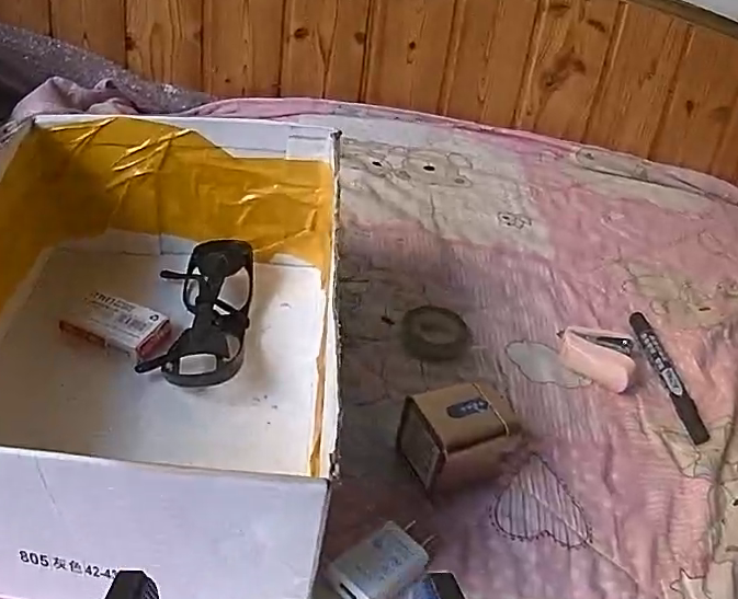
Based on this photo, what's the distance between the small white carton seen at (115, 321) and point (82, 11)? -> 18.4 inches
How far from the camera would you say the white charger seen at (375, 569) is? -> 12.1 inches
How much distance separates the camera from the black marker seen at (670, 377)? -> 18.7 inches
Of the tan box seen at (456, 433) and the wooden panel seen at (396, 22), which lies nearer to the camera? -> the tan box
